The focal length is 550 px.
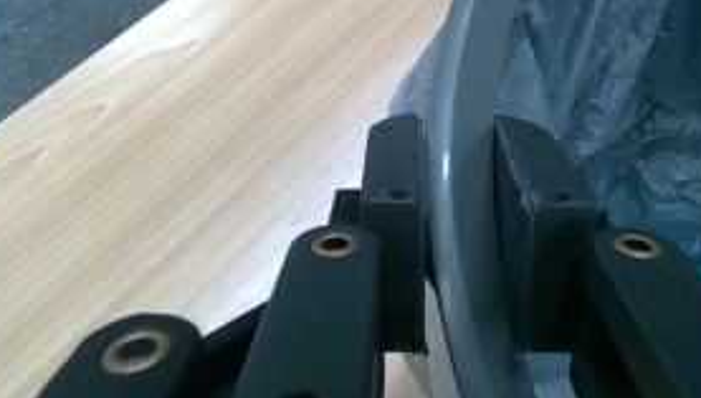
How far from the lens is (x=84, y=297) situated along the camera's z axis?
15.29 inches

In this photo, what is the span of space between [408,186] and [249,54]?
0.392 m

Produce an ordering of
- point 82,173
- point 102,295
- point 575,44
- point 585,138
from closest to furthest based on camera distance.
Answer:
point 575,44 → point 585,138 → point 102,295 → point 82,173

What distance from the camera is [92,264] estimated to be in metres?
0.396

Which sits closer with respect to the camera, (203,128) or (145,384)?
(145,384)

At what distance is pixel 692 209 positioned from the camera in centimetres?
24.7

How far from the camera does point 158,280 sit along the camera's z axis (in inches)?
15.36

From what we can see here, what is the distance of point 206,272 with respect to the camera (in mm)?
390

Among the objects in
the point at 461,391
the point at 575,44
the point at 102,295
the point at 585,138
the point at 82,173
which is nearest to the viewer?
the point at 461,391

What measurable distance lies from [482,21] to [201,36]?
1.290 feet

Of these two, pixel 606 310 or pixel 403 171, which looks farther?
pixel 403 171

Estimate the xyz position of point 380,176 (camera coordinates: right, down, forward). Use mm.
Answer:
(5, -4, 87)

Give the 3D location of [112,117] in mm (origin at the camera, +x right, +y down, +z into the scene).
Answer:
(-175, -61, 433)

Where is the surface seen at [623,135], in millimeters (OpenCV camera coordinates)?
(137, -32, 258)

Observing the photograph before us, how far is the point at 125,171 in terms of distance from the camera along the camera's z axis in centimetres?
41.8

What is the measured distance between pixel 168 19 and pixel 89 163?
133 mm

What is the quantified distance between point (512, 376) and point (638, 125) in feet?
0.740

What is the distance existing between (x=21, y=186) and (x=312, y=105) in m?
0.211

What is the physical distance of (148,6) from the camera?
1246mm

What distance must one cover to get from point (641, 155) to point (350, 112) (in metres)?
0.226

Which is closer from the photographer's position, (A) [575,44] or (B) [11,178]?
(A) [575,44]

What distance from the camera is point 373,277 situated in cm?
6.9

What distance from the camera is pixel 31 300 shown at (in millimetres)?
390
